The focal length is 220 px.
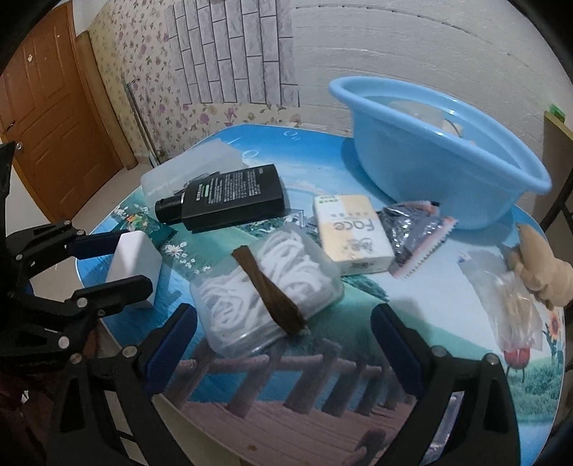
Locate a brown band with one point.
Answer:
(271, 290)

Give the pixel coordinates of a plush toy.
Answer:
[537, 272]

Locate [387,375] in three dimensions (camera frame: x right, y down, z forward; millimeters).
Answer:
(60, 77, 99)

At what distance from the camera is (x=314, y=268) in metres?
0.12

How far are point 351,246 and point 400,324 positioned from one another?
6.1 centimetres

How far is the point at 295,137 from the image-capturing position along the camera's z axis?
29.5 cm

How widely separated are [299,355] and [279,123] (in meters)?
0.87

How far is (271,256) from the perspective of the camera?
0.406 ft

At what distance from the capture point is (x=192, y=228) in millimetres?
176

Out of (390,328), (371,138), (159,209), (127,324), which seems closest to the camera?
(390,328)

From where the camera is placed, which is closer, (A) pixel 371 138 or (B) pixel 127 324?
(B) pixel 127 324

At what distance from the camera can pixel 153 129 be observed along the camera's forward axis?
1162 millimetres

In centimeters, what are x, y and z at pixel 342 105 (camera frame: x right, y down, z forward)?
(19.8, -46.2, 62.6)

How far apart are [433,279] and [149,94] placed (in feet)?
4.99

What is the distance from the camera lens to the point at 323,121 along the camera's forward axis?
70.7 centimetres

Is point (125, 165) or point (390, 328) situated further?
point (125, 165)

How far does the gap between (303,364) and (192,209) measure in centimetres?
14.3

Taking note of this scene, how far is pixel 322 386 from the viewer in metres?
0.10

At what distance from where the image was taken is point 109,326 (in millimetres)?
126
